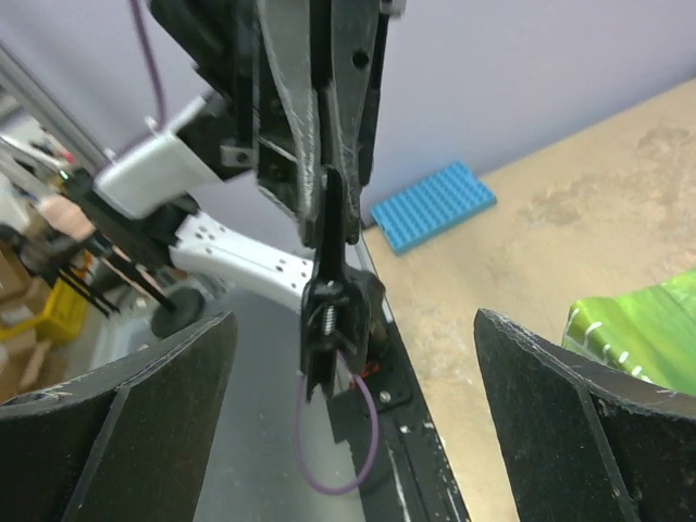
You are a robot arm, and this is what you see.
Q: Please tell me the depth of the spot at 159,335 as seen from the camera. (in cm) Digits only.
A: 78.1
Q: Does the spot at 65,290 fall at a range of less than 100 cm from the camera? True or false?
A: false
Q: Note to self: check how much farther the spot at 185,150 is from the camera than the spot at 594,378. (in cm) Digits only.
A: 26.6
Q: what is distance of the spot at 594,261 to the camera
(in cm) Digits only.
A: 58.1
